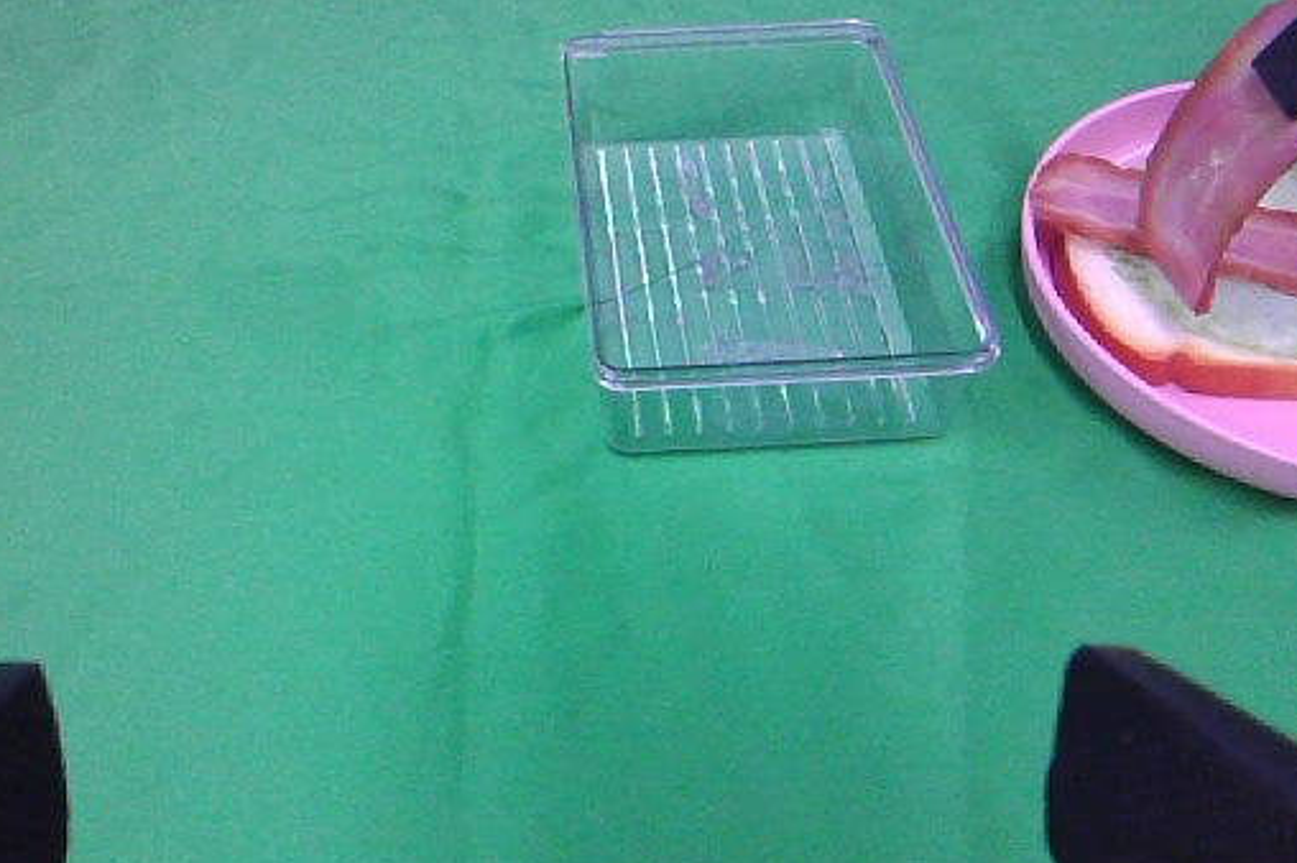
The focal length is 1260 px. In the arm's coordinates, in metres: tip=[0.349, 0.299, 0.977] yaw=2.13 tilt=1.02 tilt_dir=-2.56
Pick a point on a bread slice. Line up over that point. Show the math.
Bread slice: at (1265, 340)
Where the gripper would land: below the image
Offset right in the image ≈ 0.248 m
Offset up in the image ≈ 0.242 m
Image right, in the arm's axes = (cos(yaw), sin(yaw)) = (cos(2.13), sin(2.13)) = (-0.531, 0.848)
Image up, in the arm's axes = (-sin(yaw), cos(yaw)) = (-0.848, -0.531)
Move = offset right × image right + offset up × image up = 0.248 × (-0.531, 0.848) + 0.242 × (-0.848, -0.531) = (-0.337, 0.082) m
New position = tip + move = (0.349, 0.299) + (-0.337, 0.082) = (0.012, 0.381) m
Distance to move = √((-0.337)² + 0.082²) = 0.347 m
Lined up before the move (within 0.02 m)? 0.347 ≥ 0.02, so no
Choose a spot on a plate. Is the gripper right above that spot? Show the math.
Plate: at (1293, 448)
Where the gripper would land: below the image
Offset right in the image ≈ 0.255 m
Offset up in the image ≈ 0.210 m
Image right, in the arm's axes = (cos(yaw), sin(yaw)) = (cos(2.13), sin(2.13)) = (-0.531, 0.848)
Image up, in the arm's axes = (-sin(yaw), cos(yaw)) = (-0.848, -0.531)
Move = offset right × image right + offset up × image up = 0.255 × (-0.531, 0.848) + 0.210 × (-0.848, -0.531) = (-0.313, 0.105) m
New position = tip + move = (0.349, 0.299) + (-0.313, 0.105) = (0.036, 0.404) m
Distance to move = √((-0.313)² + 0.105²) = 0.330 m
Lined up (within 0.02 m)? 0.330 ≥ 0.02, so no
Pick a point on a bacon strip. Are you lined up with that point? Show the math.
Bacon strip: at (1231, 141)
Where the gripper would land: below the image
Offset right in the image ≈ 0.220 m
Offset up in the image ≈ 0.274 m
Image right, in the arm's axes = (cos(yaw), sin(yaw)) = (cos(2.13), sin(2.13)) = (-0.531, 0.848)
Image up, in the arm's axes = (-sin(yaw), cos(yaw)) = (-0.848, -0.531)
Move = offset right × image right + offset up × image up = 0.220 × (-0.531, 0.848) + 0.274 × (-0.848, -0.531) = (-0.349, 0.041) m
New position = tip + move = (0.349, 0.299) + (-0.349, 0.041) = (0.000, 0.340) m
Distance to move = √((-0.349)² + 0.041²) = 0.351 m
Lined up (within 0.02 m)? 0.351 ≥ 0.02, so no
